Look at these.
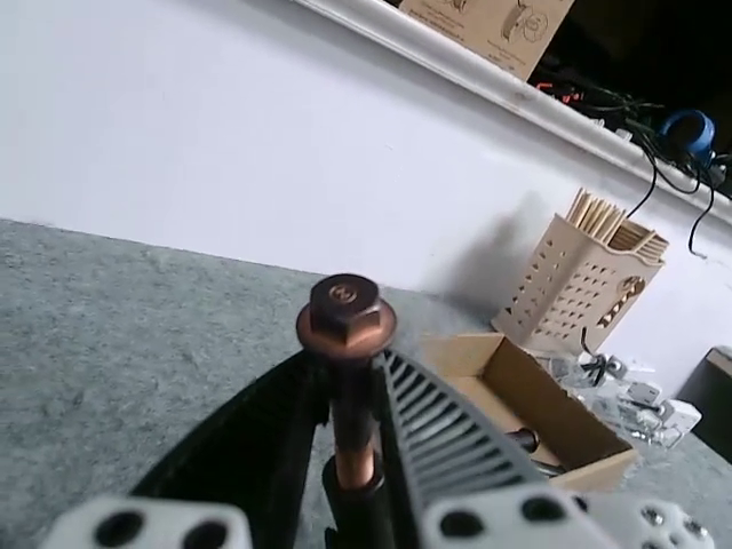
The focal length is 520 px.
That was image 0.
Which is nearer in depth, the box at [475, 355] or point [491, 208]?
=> box at [475, 355]
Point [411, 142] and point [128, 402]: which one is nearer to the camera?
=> point [128, 402]
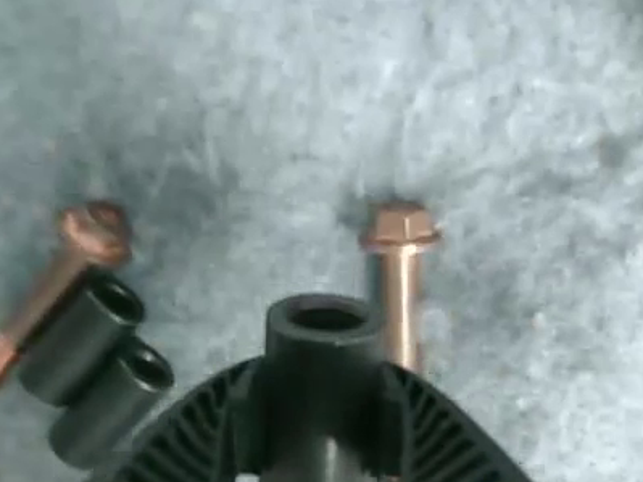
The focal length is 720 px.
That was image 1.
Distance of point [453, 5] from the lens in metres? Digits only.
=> 0.171
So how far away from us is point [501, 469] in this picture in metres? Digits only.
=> 0.096
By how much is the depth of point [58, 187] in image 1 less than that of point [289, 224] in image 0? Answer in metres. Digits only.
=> 0.321
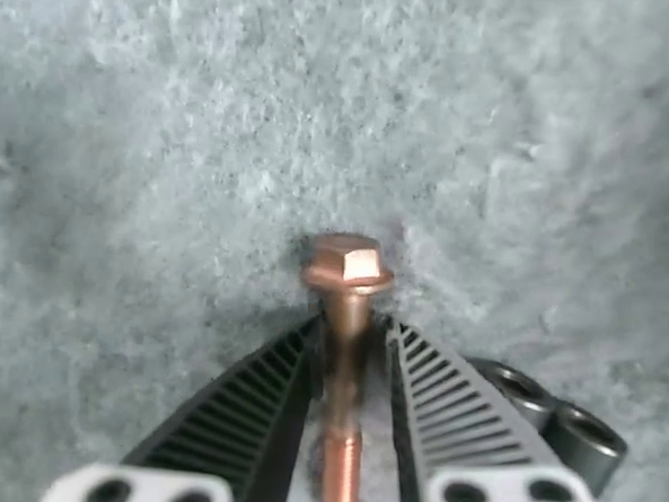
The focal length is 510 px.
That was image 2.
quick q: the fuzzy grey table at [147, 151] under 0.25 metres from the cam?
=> Yes.
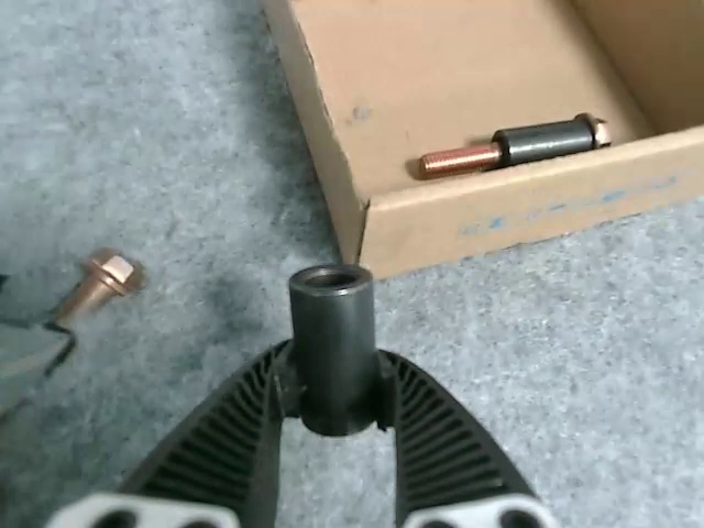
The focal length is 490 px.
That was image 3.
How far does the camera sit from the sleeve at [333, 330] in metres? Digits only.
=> 0.105
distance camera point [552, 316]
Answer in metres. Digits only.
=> 0.174
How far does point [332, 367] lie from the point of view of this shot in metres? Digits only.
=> 0.108
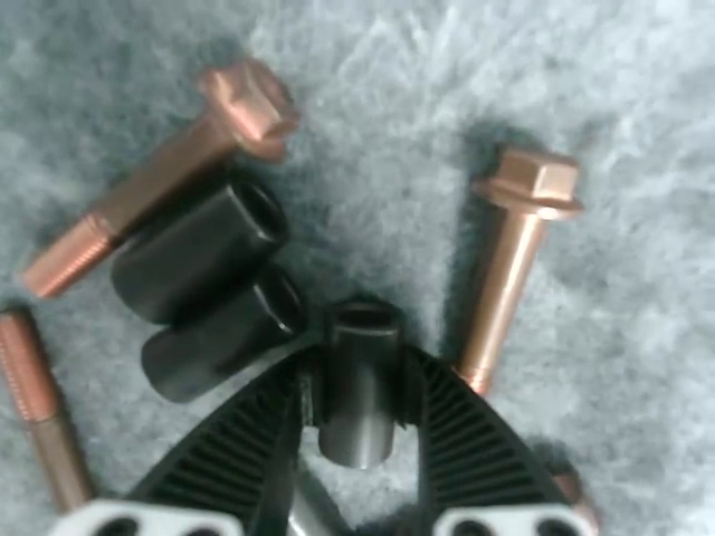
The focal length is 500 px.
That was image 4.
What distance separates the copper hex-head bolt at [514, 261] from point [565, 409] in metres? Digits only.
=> 0.043
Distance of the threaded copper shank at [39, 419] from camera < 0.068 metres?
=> No.
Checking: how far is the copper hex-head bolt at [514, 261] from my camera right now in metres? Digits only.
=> 0.106
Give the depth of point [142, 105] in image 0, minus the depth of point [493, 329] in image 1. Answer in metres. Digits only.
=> 0.231
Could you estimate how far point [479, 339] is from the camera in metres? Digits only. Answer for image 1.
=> 0.180
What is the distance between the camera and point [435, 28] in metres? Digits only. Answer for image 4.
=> 0.099
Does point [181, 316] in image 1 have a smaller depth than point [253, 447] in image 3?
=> No.
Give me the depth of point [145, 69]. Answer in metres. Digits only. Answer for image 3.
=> 0.205
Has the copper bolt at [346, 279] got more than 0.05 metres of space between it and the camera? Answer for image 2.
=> Yes.
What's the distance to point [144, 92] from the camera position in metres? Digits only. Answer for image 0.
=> 0.404
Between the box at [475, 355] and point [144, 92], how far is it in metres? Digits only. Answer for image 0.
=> 0.340
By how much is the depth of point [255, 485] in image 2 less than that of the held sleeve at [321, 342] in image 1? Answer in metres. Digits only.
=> 0.030
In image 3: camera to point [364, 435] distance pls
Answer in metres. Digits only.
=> 0.151
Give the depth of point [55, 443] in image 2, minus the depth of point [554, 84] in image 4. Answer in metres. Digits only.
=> 0.043
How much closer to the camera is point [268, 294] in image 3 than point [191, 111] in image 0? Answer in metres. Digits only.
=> 0.262
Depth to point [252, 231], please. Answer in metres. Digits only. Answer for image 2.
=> 0.122
